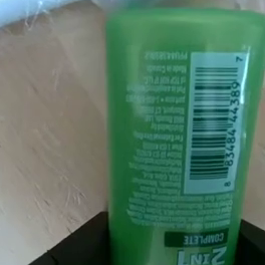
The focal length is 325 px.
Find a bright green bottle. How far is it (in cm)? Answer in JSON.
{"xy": [187, 140], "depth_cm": 7.4}
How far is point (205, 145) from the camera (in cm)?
7.4
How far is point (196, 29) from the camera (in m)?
0.067
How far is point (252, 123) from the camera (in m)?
0.079
